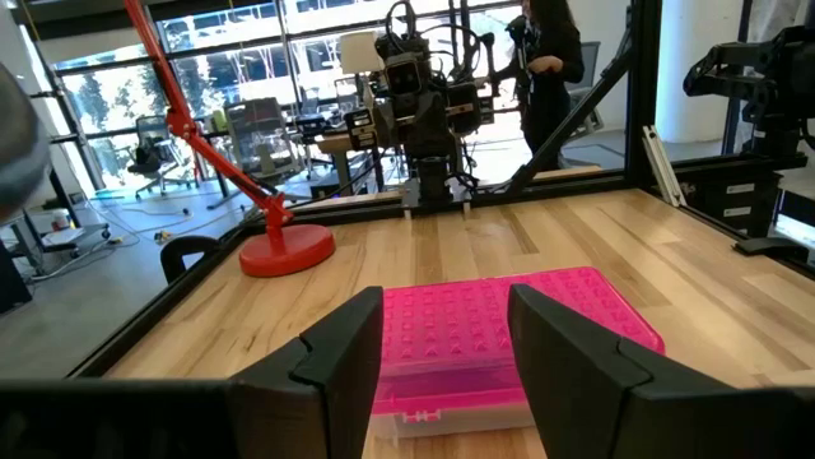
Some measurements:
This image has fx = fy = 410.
Q: The pink lid at (x=448, y=361) within 0.07 m of the fingers' ends? True or false?
A: False
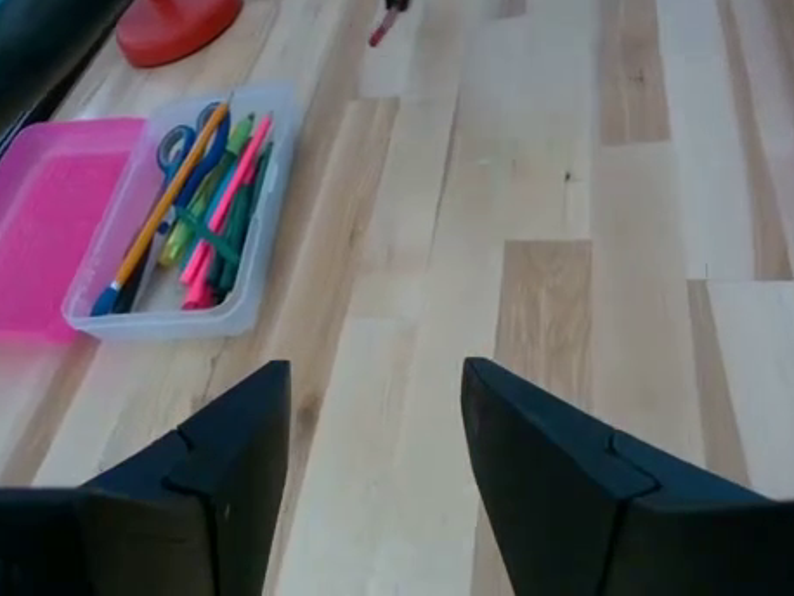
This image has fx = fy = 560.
Q: The pink pen at (x=245, y=168) within 0.2 m of the fingers' ends? True or false?
A: False
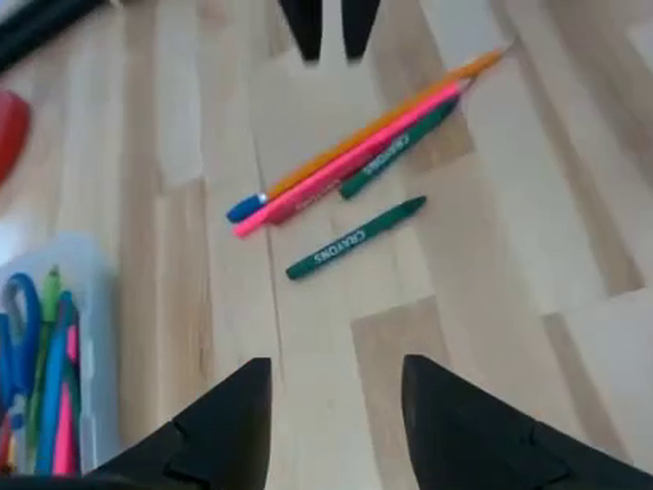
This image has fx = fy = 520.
Q: The short green pencil at (x=407, y=208) within 0.5 m of the fingers' ends? True or false?
A: True
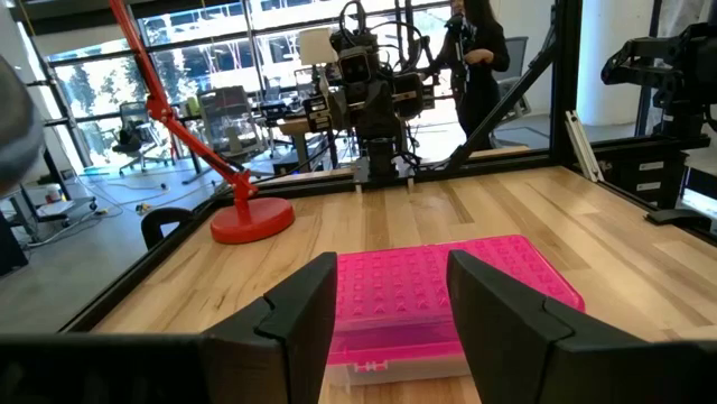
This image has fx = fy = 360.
Q: The pink lid at (x=394, y=318) within 0.13 m of the fingers' ends? True or false?
A: False
